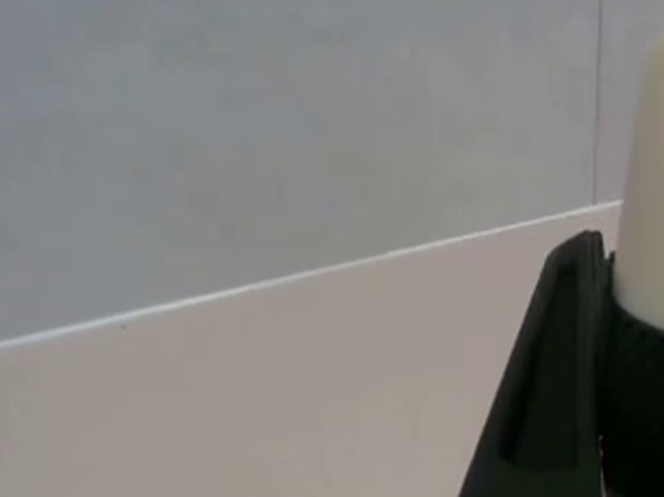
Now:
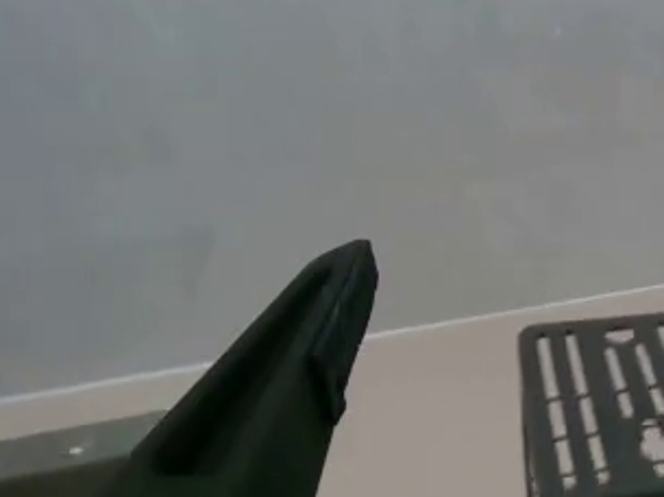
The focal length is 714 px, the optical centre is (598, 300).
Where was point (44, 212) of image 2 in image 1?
out of view
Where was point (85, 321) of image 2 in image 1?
out of view
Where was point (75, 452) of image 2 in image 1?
out of view
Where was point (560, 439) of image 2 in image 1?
out of view
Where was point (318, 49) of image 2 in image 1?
out of view
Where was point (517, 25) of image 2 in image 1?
out of view
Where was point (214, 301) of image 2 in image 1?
out of view
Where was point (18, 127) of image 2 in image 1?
out of view
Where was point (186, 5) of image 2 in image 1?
out of view
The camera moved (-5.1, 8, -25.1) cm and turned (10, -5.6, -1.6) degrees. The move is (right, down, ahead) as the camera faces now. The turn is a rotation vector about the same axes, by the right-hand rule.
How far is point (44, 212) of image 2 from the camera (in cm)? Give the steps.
Same point in image 1: out of view, so can't triangulate
Depth by eye ~ 68.2 cm
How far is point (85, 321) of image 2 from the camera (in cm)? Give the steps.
Same point in image 1: out of view, so can't triangulate
Depth by eye ~ 73.5 cm
